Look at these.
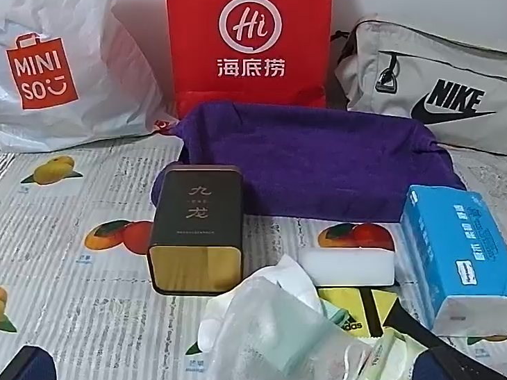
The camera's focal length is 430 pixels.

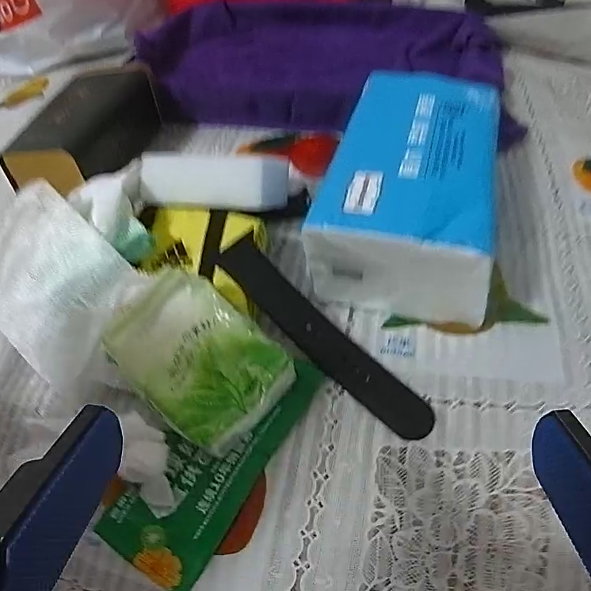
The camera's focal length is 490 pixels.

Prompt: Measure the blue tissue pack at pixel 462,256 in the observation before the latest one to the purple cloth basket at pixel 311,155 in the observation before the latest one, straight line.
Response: 10.9 in

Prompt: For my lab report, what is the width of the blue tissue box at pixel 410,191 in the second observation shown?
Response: 3.4 in

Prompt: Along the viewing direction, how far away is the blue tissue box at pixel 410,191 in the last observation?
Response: 8.8 in

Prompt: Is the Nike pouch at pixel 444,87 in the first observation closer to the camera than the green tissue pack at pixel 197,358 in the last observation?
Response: no

